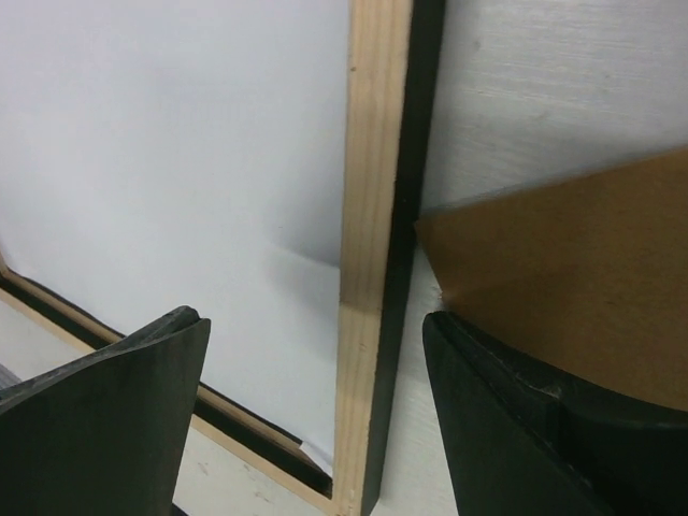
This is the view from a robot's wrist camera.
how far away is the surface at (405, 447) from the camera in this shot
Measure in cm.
Looks like 19.9 cm.
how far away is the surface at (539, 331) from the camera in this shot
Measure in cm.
Looks like 13.7 cm.
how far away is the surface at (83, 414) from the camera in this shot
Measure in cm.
Looks like 7.3 cm.
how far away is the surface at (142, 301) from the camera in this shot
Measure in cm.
Looks like 26.1 cm.
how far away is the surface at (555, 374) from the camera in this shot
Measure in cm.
Looks like 9.1 cm.
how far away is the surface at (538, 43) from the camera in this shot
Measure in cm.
Looks like 10.3 cm.
